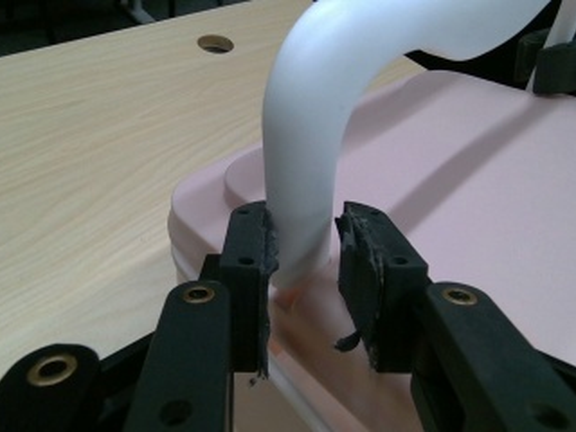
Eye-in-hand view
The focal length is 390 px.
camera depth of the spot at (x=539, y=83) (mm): 209
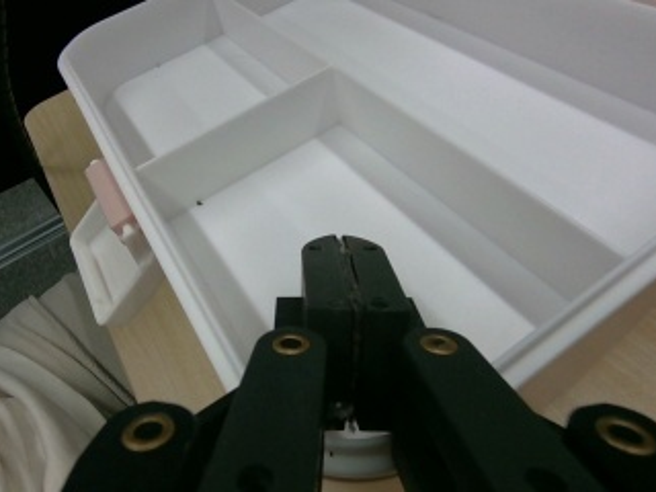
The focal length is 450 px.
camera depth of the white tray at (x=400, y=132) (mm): 140
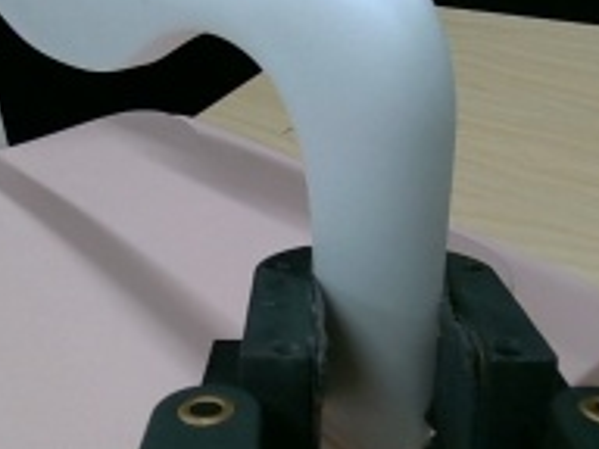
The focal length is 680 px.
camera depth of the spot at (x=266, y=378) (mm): 72
